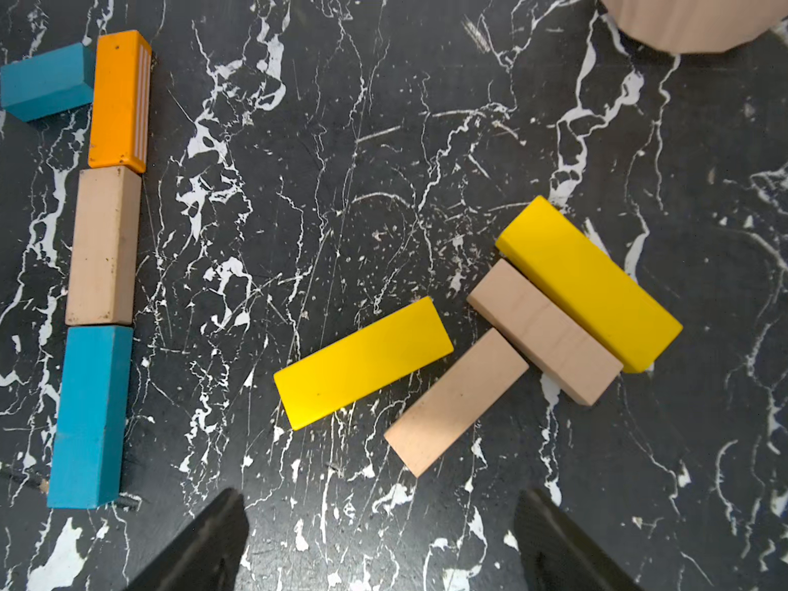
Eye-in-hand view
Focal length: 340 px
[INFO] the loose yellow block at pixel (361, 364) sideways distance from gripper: Left by 1 cm.
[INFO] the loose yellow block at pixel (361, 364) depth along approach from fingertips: 8 cm.
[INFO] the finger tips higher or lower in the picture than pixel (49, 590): Higher.
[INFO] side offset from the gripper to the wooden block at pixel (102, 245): Left by 16 cm.
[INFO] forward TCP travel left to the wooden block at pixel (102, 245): 13 cm.
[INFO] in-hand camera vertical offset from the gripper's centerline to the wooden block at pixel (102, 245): Up by 3 cm.
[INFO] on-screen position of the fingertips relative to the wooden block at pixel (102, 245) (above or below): Below.
